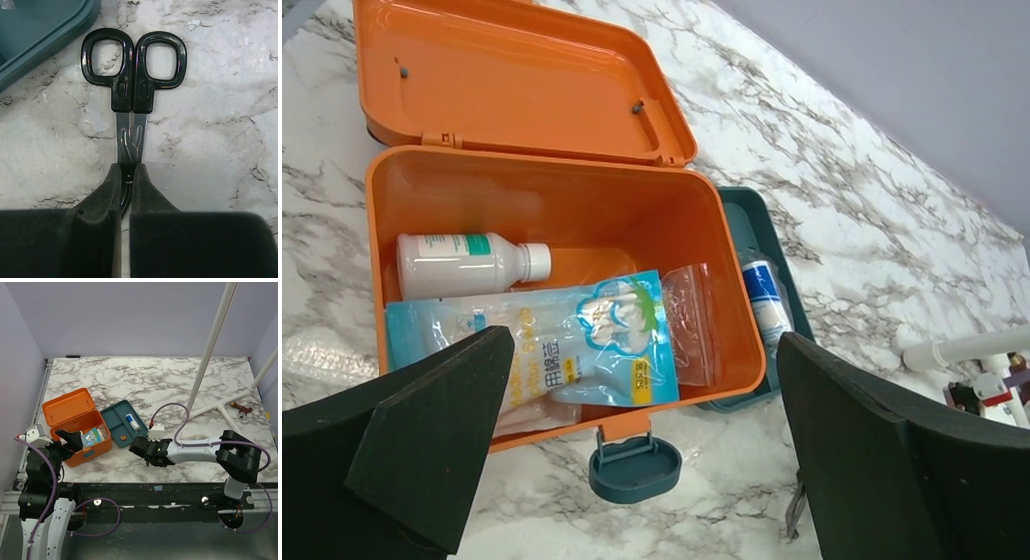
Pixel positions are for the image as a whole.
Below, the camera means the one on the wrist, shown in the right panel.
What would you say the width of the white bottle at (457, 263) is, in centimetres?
4.2 cm
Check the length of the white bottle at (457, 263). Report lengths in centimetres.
10.0 cm
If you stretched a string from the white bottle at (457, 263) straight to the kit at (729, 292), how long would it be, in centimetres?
18.4 cm
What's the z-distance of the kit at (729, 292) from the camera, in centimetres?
32.0 cm
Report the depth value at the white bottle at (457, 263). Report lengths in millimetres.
299 mm
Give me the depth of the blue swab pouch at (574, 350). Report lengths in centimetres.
30.3 cm
